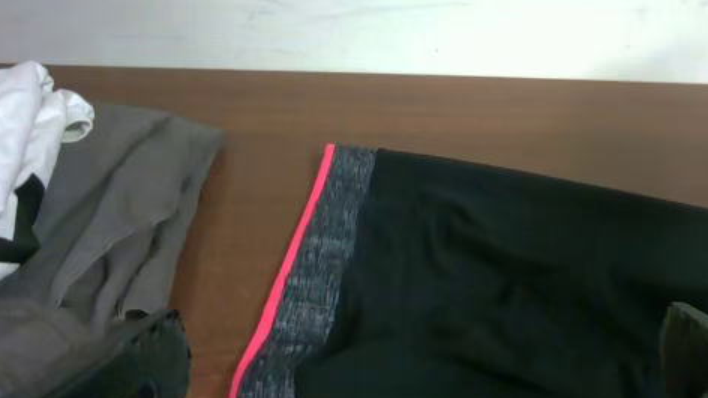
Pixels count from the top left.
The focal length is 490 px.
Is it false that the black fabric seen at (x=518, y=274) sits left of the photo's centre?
yes
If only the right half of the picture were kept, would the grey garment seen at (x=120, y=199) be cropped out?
yes
